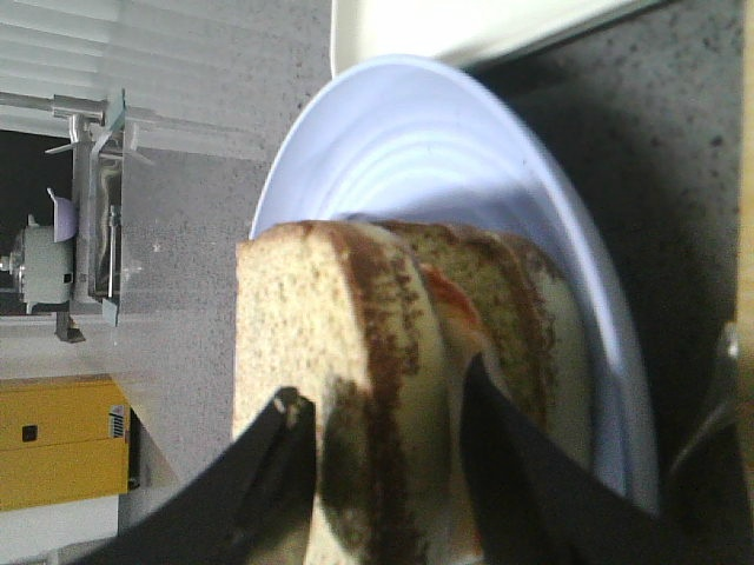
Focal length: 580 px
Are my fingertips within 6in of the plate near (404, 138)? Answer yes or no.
Yes
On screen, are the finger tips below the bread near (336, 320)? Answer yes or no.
Yes
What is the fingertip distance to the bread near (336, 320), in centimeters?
Around 3cm
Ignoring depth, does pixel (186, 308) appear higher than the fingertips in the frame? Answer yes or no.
Yes
